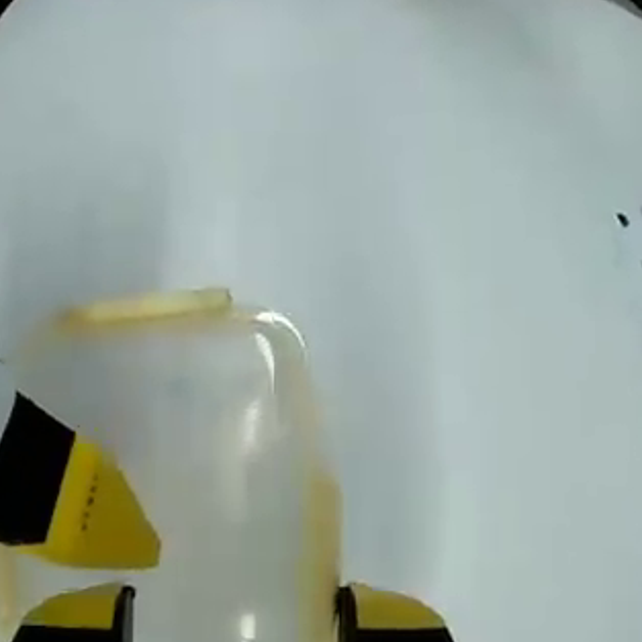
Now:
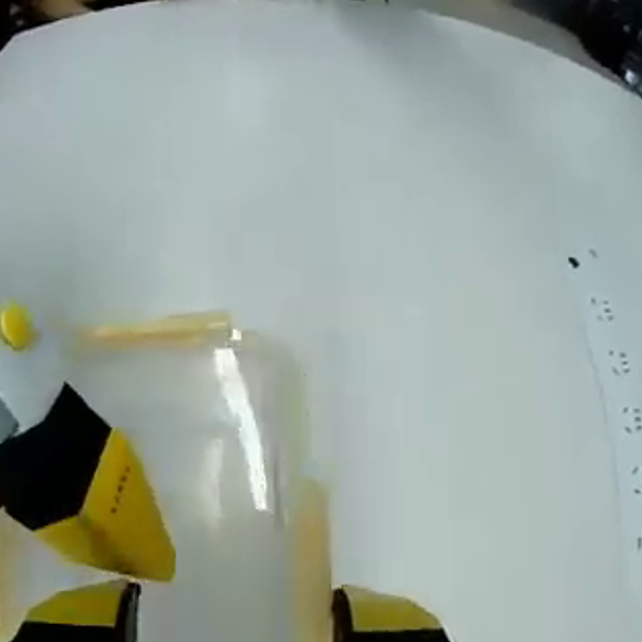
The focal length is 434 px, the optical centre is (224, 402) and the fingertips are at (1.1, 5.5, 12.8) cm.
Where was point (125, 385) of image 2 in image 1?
[122, 366]
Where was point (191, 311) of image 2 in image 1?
[189, 288]
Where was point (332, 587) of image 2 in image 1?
[338, 583]
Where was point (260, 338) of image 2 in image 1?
[263, 313]
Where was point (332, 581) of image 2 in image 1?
[339, 575]
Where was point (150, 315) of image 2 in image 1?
[147, 289]
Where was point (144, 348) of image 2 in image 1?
[140, 327]
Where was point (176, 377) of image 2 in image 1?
[176, 354]
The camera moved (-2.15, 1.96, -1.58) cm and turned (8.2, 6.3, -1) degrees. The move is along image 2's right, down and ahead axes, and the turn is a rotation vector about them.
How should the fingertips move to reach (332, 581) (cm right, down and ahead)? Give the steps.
In image 1: (339, 575)
Lens distortion: significant, but it mostly cancels in the depth
Without the rotation = (339, 575) rotated by (-8.2, -6.3, 1) degrees = (292, 648)
Disparity in y = 648 - 581 = 67 px
Pixels from centre = 648 - 402 = 246 px
Depth = (focal length * move down - pixels from centre * move ahead) / disparity = (434 * 1.96 - 246 * (-1.58)) / 67 = (850.64 - (-388.68)) / 67 = 1239.32 / 67 = 18.5 cm
Right of the camera: about 5.0 cm
Down from the camera: about 8.4 cm
From the fingertips = (right, down, depth) - fingertips = (5.0, 8.4, 18.5) - (1.1, 5.5, 12.8) = (3.9, 2.9, 5.7) cm
Between the fingers? no
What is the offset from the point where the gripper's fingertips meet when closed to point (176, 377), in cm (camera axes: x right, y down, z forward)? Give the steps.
In image 1: (176, 354)
Lens distortion: small
Without the rotation = (176, 354) rotated by (-8.2, -6.3, 1) degrees = (128, 415)
Disparity in x = 128 - 176 = -48 px
Pixels from centre = 128 - 224 = -96 px
Depth = (focal length * move right - pixels from centre * move ahead) / disparity = (434 * (-2.15) - (-96) * (-1.58)) / (-48) = (-933.1 - 151.68) / (-48) = -1084.78 / (-48) = 22.6 cm
Right of the camera = (x - centre x) * depth / focal length = (176 - 224) * 22.6 / 434 = -2.5 cm
Down from the camera = (y - centre y) * depth / focal length = (377 - 402) * 22.6 / 434 = -1.3 cm
From the fingertips = (right, down, depth) - fingertips = (-2.5, -1.3, 22.6) - (1.1, 5.5, 12.8) = (-3.6, -6.8, 9.8) cm
Between the fingers? no
